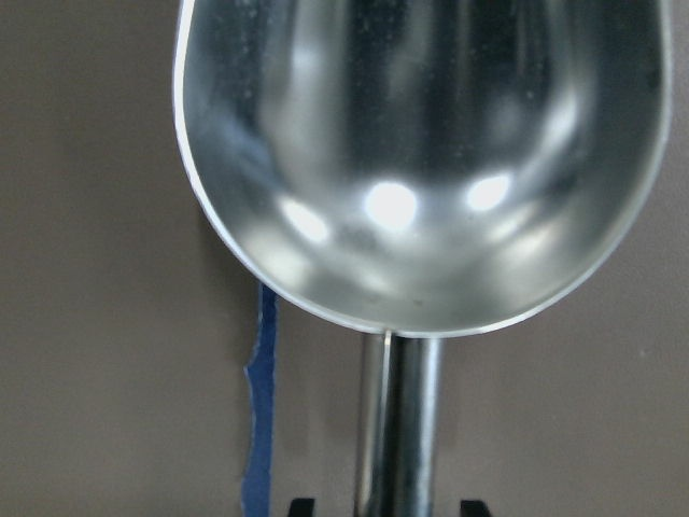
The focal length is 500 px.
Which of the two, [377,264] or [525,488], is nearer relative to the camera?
[377,264]

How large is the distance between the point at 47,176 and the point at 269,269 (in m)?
0.078

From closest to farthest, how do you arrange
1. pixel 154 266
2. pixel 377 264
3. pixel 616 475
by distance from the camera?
pixel 377 264 < pixel 154 266 < pixel 616 475

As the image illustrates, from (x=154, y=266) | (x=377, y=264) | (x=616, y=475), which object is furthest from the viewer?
(x=616, y=475)

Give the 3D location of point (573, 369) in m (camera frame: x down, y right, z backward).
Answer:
(0.037, 0.074, -0.161)

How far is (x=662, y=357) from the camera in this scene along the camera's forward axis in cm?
16.0

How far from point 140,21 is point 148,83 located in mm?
16

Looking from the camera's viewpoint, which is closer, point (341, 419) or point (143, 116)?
point (143, 116)

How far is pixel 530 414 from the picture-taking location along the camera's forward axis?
165 millimetres

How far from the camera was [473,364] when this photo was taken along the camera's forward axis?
16.0 centimetres

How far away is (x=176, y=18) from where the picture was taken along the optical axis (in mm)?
132

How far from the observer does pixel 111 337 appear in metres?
0.156

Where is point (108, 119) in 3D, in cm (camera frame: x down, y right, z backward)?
(-3.8, -6.6, -13.9)

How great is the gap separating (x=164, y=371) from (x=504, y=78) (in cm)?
13.3

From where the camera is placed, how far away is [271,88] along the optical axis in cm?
12.5

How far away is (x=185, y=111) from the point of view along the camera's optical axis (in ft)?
0.381

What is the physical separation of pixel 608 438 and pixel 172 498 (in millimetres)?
150

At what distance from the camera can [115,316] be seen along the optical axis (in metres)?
0.154

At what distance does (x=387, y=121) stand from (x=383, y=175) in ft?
0.047

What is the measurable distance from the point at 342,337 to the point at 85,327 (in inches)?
3.16

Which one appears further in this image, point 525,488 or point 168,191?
point 525,488

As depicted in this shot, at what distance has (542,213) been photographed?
0.127 m

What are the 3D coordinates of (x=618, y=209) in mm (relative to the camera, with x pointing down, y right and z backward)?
(-12, 67, -123)
